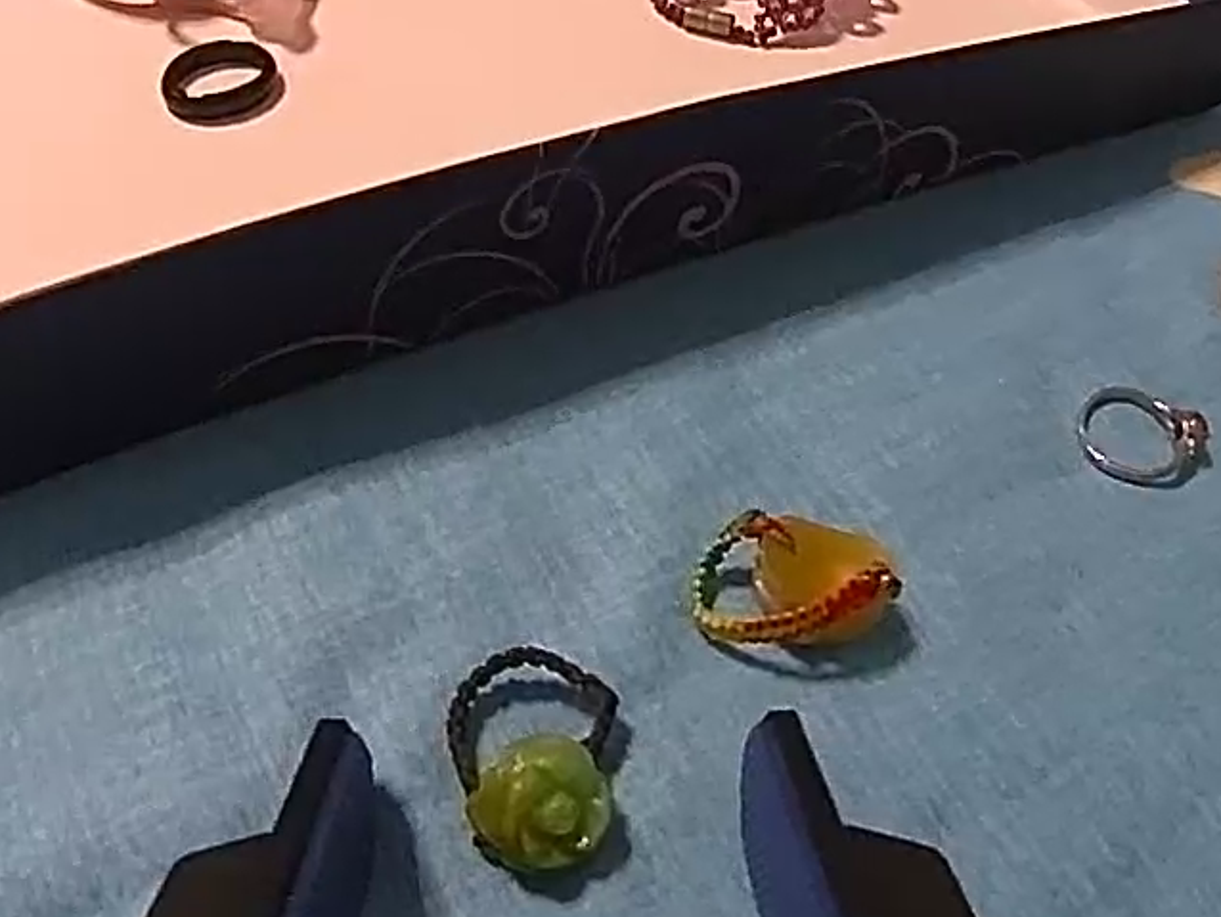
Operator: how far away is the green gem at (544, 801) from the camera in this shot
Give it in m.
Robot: 0.120
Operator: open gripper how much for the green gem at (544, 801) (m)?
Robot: 0.015
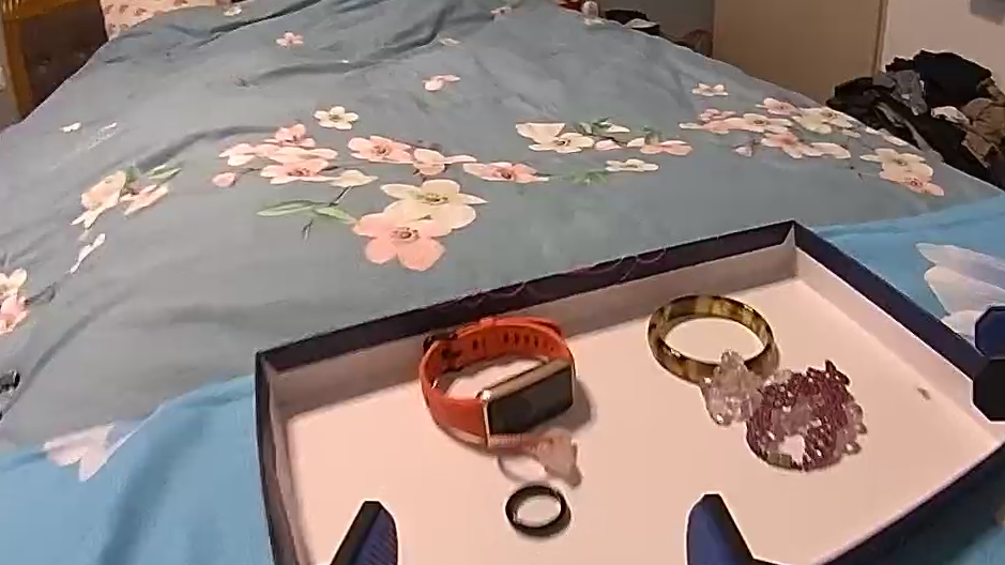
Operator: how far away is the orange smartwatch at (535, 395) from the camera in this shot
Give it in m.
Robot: 0.265
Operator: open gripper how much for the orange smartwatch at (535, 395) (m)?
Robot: 0.063
